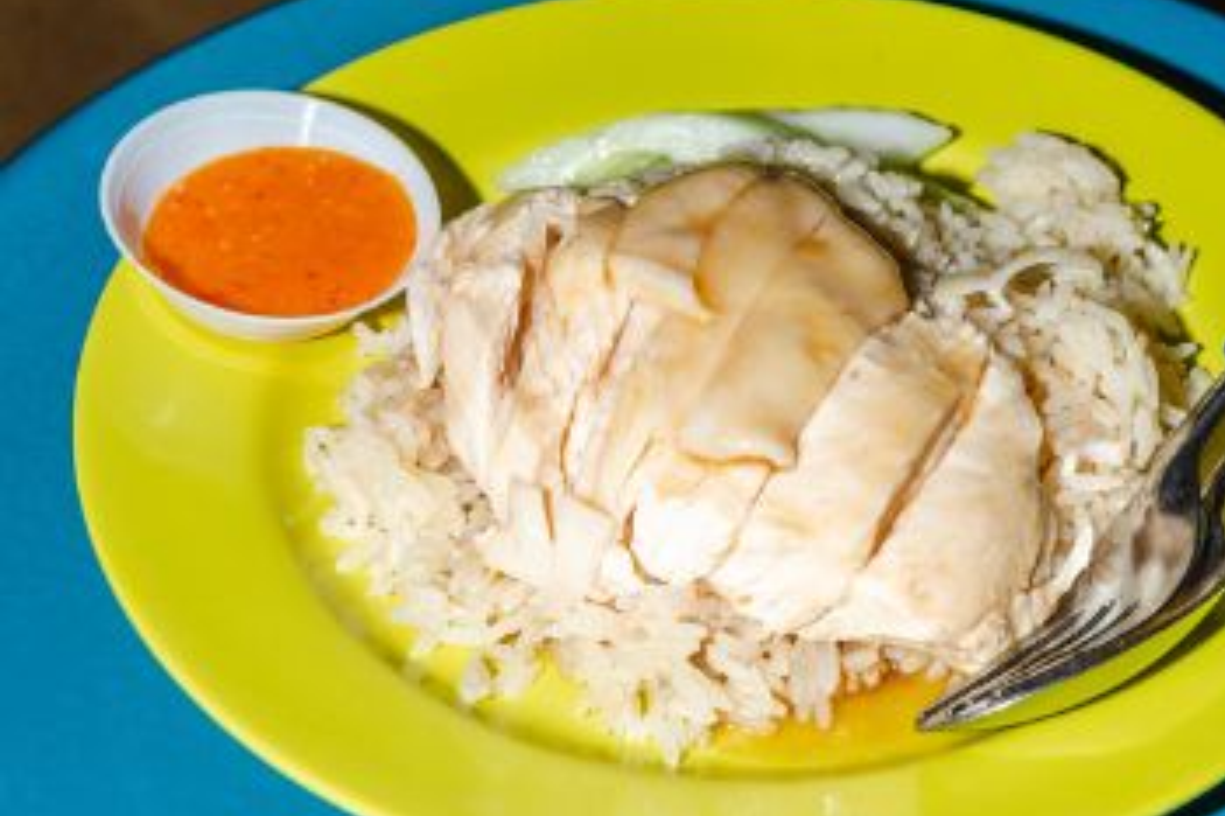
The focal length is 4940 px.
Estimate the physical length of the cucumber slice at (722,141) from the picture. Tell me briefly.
Best guess, 9.1 cm.

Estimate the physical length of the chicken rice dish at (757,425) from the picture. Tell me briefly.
Best guess, 16.1 cm.

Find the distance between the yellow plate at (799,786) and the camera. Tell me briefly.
About 87.7 cm.

